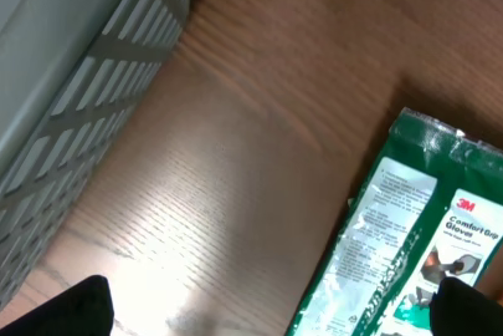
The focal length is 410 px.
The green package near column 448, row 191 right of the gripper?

Yes

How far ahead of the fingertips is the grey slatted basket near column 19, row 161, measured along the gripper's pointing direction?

The grey slatted basket near column 19, row 161: 7.0 cm.

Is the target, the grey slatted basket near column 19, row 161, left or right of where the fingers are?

Left, no doubt.

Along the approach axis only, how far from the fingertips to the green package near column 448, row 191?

22.4 cm in the pointing direction.

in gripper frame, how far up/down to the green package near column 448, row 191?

It's 10.5 cm down in the gripper's frame.

